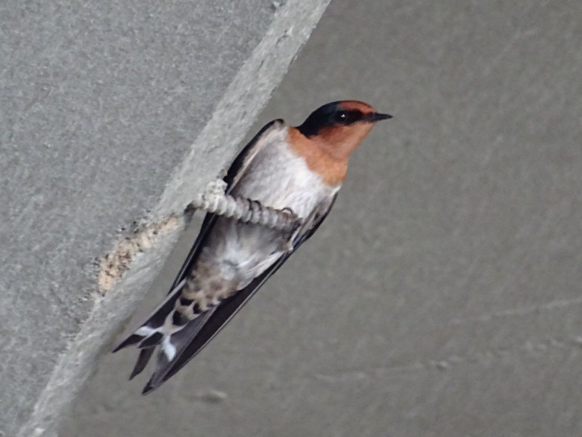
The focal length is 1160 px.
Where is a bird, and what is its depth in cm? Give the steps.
Position in the image: (252, 247)
Edge pixels: (131, 378), (355, 100)
Size in pixels = √((355 - 131)² + (378 - 100)²) = 357 px
Actual size ≈ 13.5 cm
Depth = focal length · actual size / size in pixels = 1160 · 13.5 / 357 = 43.9 cm
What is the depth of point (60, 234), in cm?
35.5
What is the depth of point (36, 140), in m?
0.35
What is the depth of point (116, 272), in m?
0.35
